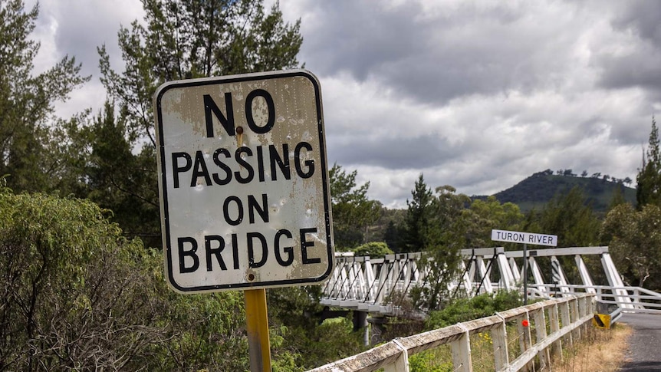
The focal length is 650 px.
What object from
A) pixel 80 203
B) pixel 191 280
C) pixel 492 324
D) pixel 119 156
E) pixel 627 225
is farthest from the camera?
pixel 627 225

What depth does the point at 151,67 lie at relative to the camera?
67.0ft

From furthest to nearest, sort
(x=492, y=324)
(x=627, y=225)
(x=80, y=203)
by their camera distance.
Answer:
(x=627, y=225)
(x=80, y=203)
(x=492, y=324)

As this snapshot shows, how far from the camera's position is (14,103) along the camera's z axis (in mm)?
23266

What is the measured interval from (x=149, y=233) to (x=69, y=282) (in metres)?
10.8

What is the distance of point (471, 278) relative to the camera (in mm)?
25203

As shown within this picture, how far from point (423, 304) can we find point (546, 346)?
13.1 metres

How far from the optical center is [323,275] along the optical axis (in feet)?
7.63

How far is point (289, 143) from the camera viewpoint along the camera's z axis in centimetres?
238

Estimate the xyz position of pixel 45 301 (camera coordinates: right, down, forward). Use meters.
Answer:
(-4.09, 1.65, 9.34)

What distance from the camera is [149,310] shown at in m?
10.5

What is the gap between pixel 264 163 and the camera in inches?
93.3

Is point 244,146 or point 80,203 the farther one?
point 80,203

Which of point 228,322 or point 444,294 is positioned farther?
point 444,294

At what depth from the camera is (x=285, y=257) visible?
91.4 inches

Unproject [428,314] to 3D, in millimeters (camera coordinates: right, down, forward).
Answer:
(3231, 4257, 21500)

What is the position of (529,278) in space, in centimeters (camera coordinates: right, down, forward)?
(1177, 544, 3847)

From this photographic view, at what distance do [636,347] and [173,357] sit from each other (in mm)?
10159

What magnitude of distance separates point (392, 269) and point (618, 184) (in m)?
36.2

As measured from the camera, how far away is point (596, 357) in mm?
12266

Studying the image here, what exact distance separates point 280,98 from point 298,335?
57.4 ft

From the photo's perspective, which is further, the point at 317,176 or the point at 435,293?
the point at 435,293

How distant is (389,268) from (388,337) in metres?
9.99
